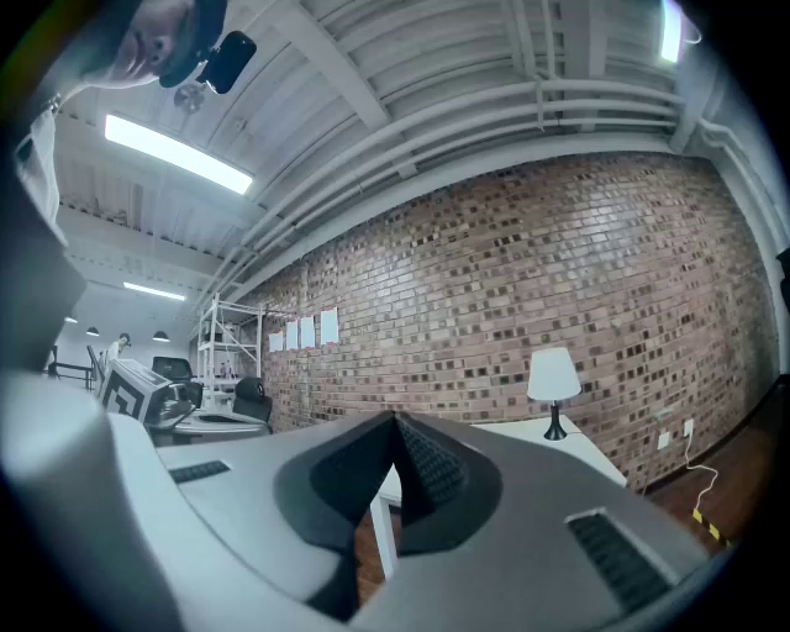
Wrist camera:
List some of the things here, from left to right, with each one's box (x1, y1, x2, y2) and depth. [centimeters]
- black office chair: [232, 378, 273, 423]; 101.5 cm
- white paper sheet: [269, 331, 284, 353]; 183.0 cm
- white paper sheet: [285, 321, 299, 351]; 168.4 cm
- white paper sheet: [300, 316, 316, 349]; 161.1 cm
- white paper sheet: [320, 307, 339, 346]; 148.0 cm
- white table lamp: [527, 347, 581, 441]; 51.7 cm

